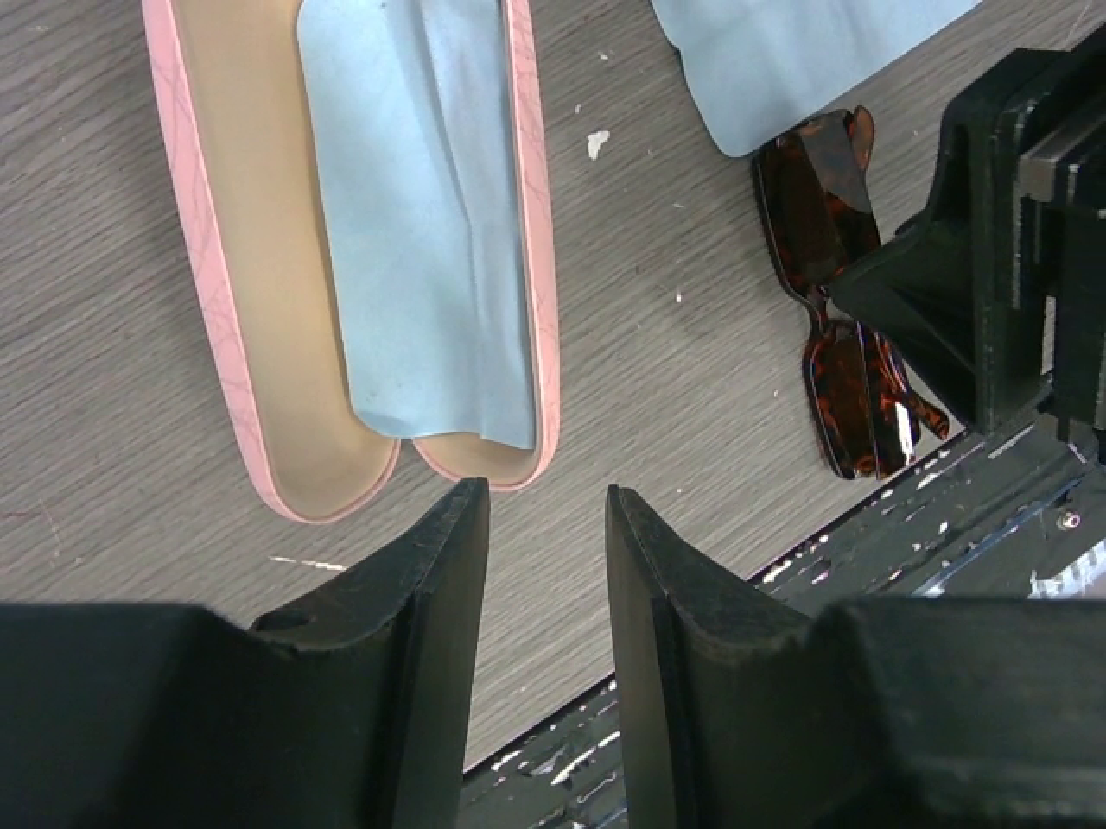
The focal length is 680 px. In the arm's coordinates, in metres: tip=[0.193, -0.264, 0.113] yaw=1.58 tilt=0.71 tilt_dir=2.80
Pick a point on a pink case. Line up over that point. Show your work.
Pink case: at (228, 82)
Where the gripper would land: (480, 421)
Error right in the picture ≈ -0.067 m
Error up in the picture ≈ 0.098 m
Picture right, in the arm's axes = (cos(yaw), sin(yaw)) = (cos(1.58), sin(1.58)) = (-0.009, 1.000)
Picture up, in the arm's axes = (-sin(yaw), cos(yaw)) = (-1.000, -0.009)
Move = error right * picture right + error up * picture up = -0.067 * (-0.009, 1.000) + 0.098 * (-1.000, -0.009) = (-0.097, -0.068) m
Target = tip + move = (0.193, -0.264) + (-0.097, -0.068) = (0.096, -0.332) m
Distance to move = sqrt((-0.097)^2 + (-0.068)^2) = 0.118 m
Lined up to begin with (within 0.02 m)? 0.118 >= 0.02, so no
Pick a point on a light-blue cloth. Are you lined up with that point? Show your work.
Light-blue cloth: at (405, 76)
Where the gripper would land: (480, 421)
Error right in the picture ≈ -0.021 m
Error up in the picture ≈ 0.100 m
Picture right, in the arm's axes = (cos(yaw), sin(yaw)) = (cos(1.58), sin(1.58)) = (-0.009, 1.000)
Picture up, in the arm's axes = (-sin(yaw), cos(yaw)) = (-1.000, -0.009)
Move = error right * picture right + error up * picture up = -0.021 * (-0.009, 1.000) + 0.100 * (-1.000, -0.009) = (-0.100, -0.022) m
Target = tip + move = (0.193, -0.264) + (-0.100, -0.022) = (0.093, -0.286) m
Distance to move = sqrt((-0.100)^2 + (-0.022)^2) = 0.102 m
Lined up (within 0.02 m)? 0.102 >= 0.02, so no
